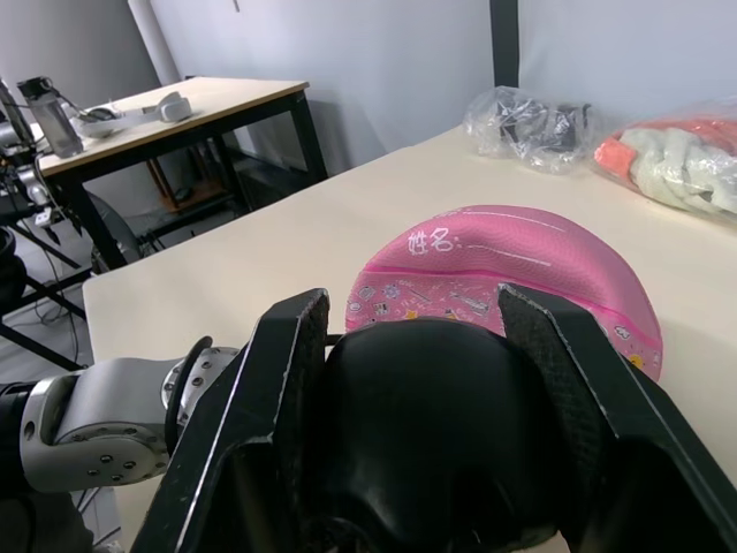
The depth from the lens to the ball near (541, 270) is 227 mm.
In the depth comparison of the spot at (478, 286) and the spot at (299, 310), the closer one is the spot at (299, 310).
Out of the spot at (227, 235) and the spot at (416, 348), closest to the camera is the spot at (416, 348).
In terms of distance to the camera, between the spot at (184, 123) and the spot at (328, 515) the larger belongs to the spot at (184, 123).
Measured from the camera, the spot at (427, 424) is 64 mm away.
